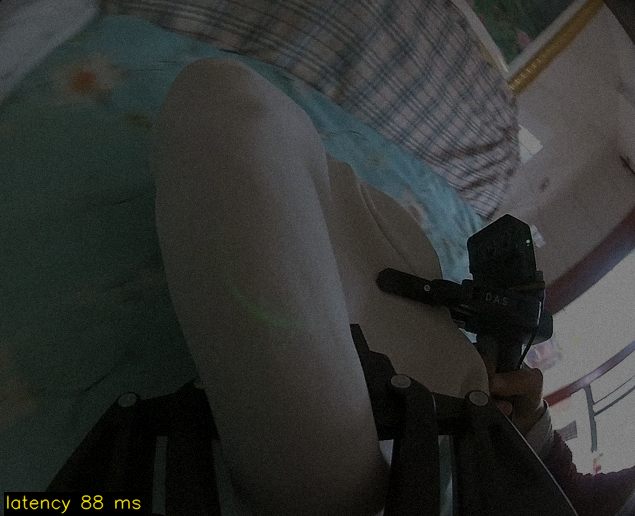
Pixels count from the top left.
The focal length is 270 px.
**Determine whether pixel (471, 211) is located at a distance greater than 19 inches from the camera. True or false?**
true

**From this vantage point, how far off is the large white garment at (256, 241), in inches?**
3.3 inches

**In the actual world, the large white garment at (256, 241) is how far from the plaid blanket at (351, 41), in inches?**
17.6 inches

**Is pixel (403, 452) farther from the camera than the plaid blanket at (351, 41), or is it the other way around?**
the plaid blanket at (351, 41)

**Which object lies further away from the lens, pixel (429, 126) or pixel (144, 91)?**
pixel (429, 126)

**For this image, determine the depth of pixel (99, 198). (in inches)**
6.2 inches

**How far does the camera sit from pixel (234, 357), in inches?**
2.8 inches

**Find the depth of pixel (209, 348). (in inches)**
2.9 inches

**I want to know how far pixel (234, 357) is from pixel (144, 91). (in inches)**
12.3 inches

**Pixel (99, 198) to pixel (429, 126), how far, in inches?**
25.7 inches

